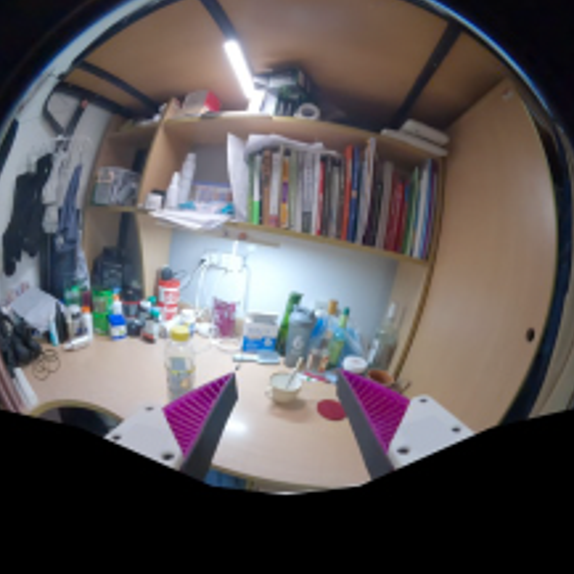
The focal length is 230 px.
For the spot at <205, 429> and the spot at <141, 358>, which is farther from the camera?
The spot at <141, 358>
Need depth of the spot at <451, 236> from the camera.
Approximately 53.8cm
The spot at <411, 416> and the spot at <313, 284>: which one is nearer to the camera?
The spot at <411, 416>
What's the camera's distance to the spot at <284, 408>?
Approximately 59.8cm
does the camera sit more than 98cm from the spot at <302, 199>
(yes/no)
No
